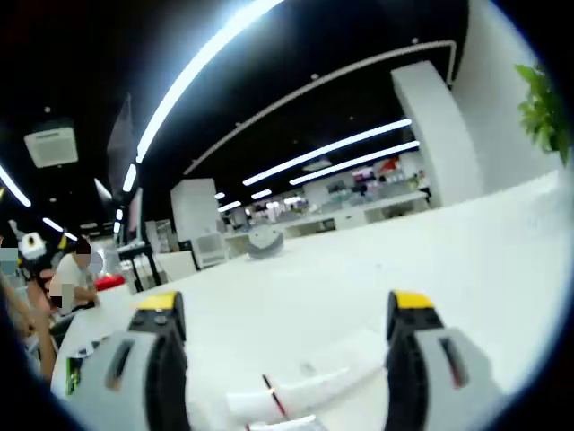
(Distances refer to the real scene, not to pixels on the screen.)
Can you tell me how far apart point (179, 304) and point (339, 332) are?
0.564 feet

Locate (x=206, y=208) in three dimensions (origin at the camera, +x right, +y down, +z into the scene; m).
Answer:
(-2.154, -0.126, 4.833)

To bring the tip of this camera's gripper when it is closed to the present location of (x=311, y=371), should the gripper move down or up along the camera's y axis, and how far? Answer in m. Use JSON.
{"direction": "down", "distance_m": 0.087}

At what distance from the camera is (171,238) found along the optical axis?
188.00 inches

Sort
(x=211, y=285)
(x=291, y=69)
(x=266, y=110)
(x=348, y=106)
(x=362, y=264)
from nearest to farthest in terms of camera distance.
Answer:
(x=362, y=264) < (x=211, y=285) < (x=291, y=69) < (x=266, y=110) < (x=348, y=106)

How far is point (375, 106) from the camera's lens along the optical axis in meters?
3.21

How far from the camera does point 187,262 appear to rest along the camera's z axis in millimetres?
1815

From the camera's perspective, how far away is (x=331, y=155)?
200.56 inches

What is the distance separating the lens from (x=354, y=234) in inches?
29.63

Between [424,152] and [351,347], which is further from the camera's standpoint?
[424,152]

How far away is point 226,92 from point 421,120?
9.541 ft

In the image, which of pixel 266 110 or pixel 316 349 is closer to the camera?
pixel 316 349

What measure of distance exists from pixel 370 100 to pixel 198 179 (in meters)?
4.75

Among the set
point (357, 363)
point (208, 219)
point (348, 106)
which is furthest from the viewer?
point (208, 219)

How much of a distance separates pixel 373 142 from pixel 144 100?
5.30 m

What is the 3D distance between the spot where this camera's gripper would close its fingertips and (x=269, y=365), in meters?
0.10

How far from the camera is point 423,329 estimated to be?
0.187 ft

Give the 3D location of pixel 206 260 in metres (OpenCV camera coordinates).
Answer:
(-1.252, 0.753, 2.741)

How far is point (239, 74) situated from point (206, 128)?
4.302 ft

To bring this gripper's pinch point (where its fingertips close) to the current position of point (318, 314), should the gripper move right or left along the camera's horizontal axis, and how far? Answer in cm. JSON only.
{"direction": "right", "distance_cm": 3.5}

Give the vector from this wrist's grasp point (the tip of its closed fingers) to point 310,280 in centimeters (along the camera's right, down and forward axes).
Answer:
(4.2, 8.8, 25.3)

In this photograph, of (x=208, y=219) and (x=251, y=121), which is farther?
(x=208, y=219)

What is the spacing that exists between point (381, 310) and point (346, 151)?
17.643 feet

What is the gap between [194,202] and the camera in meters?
4.63

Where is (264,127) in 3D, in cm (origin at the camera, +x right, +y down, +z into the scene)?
(-43.2, -173.4, 349.3)

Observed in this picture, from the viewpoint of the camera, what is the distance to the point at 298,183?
17.016 feet

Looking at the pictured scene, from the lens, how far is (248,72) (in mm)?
1983
